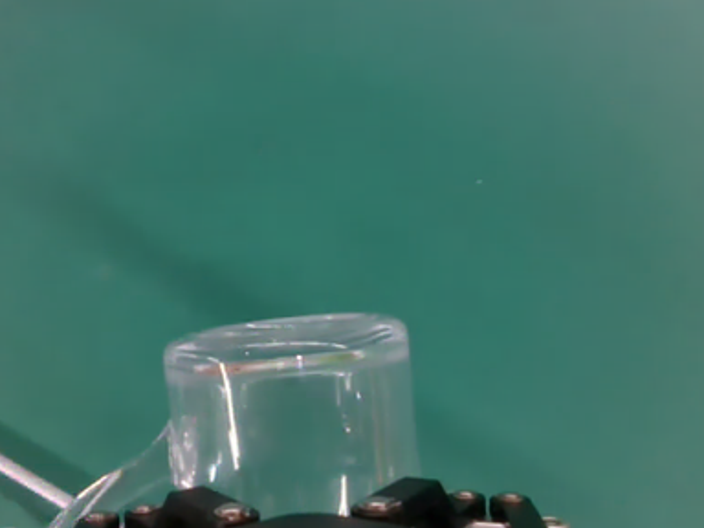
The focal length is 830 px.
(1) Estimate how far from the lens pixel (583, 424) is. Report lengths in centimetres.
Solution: 40.4 cm.
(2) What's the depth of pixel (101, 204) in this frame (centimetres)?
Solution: 42.2 cm.
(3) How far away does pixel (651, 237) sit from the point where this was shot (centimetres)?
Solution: 41.6 cm.
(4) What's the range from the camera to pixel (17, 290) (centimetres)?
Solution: 41.7 cm.
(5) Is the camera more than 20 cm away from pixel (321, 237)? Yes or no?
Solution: Yes.
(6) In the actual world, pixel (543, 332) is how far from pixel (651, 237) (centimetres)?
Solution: 7.1 cm.
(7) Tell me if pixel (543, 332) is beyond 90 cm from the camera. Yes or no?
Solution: No.
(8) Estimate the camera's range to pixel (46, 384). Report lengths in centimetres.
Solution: 41.3 cm.
